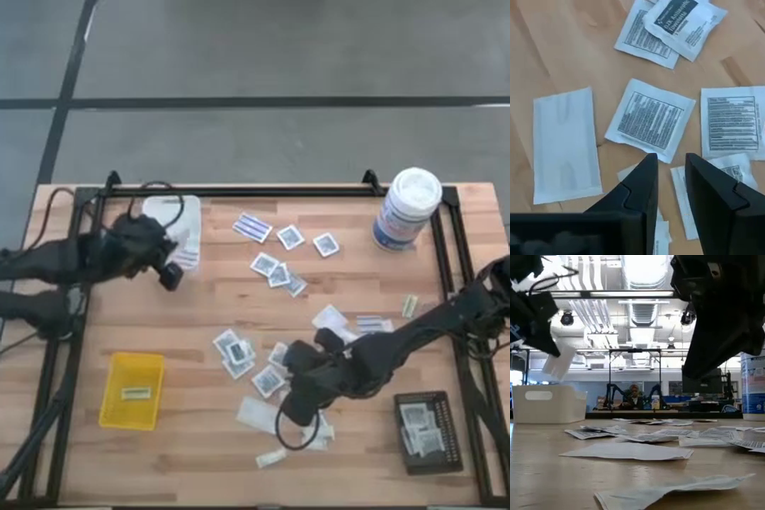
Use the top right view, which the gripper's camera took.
### In the gripper frame, what is the left/right and up/down move toward the small strip at <679, 195> (centimeters)? Just the number. Positive means left and up.
(-0.7, -4.8)

### left or right for the printed square packet at <654, 120>
left

### So how far away from us is the printed square packet at <654, 120> in this picture (centimeters)? Just the number.
18.0

### The gripper needs to line up with the long pale packet at <565, 144>; what side-to-side move does that take (centimeters)? Just the number. Count left as positive.
+8.3

### Along the gripper's pointing direction, how far is the fingertip plane from the small strip at <679, 195> (centimeters)? Just the number.
4.3

### How far forward along the gripper's pointing direction does the long pale packet at <565, 144> sit relative to the gripper's fingertips (centimeters)? Just the number.
7.5

